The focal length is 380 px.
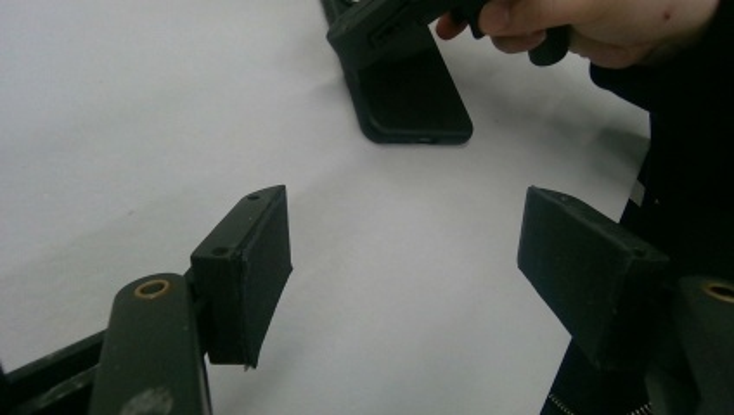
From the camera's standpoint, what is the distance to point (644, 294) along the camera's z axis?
7.0cm

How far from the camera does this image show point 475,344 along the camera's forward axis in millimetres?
180

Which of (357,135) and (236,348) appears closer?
(236,348)

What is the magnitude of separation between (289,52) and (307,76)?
1.9 centimetres

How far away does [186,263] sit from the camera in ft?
0.480

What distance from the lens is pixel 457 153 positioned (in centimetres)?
23.7

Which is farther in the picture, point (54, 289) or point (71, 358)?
point (54, 289)

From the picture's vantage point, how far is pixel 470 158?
0.240 metres

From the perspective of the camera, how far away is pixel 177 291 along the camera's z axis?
0.068 metres

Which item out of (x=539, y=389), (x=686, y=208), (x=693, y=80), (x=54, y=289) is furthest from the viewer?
(x=686, y=208)

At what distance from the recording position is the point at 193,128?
17.4 cm

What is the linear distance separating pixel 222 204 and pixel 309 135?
60mm

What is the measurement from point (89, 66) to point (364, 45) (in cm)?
12.8

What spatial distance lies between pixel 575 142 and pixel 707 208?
0.392 feet

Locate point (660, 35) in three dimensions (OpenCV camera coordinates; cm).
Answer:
(16.0, -9.4, 20.3)

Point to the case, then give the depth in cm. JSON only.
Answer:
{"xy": [414, 102], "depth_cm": 22.6}

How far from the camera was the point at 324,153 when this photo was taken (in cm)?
19.7

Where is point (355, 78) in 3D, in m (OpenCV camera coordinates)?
(-0.007, -0.075, 0.218)
